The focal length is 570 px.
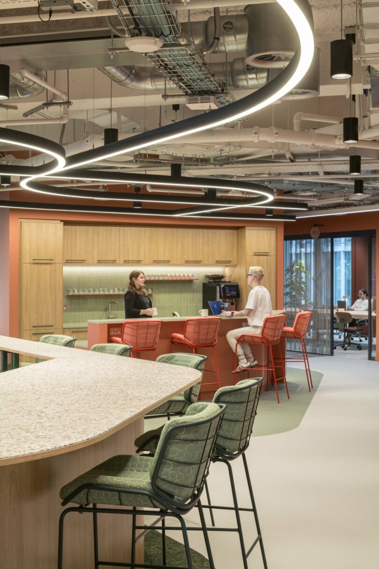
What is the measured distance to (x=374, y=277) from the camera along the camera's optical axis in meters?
16.0

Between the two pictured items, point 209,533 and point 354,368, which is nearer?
point 209,533

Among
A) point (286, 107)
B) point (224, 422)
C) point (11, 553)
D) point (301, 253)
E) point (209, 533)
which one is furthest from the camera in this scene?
point (301, 253)

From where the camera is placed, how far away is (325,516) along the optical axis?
4.14 m

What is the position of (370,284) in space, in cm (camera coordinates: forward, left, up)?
(1266, -406, 1)

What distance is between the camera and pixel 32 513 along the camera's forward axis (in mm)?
2514

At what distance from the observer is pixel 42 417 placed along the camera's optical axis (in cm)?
258

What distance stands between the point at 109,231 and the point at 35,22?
6723 millimetres

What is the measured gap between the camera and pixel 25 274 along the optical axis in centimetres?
995

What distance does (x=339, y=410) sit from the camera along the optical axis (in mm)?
7520

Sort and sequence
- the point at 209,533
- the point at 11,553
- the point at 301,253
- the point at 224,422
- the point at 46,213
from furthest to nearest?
the point at 301,253 > the point at 46,213 > the point at 209,533 > the point at 224,422 > the point at 11,553

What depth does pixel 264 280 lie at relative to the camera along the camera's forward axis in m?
11.8

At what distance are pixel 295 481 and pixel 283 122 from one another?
15.8 ft

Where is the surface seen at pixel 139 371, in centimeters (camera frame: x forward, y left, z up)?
(389, 34, -60)

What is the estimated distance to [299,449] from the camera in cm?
575

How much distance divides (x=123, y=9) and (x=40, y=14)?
858 millimetres

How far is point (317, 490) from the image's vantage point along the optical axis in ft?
15.3

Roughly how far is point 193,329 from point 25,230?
410 centimetres

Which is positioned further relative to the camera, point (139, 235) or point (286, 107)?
point (139, 235)

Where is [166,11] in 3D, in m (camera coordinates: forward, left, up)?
(3.09, 0.13, 1.49)

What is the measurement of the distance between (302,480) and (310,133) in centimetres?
345

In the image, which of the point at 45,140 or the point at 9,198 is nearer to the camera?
the point at 45,140

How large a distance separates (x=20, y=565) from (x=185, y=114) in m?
5.87
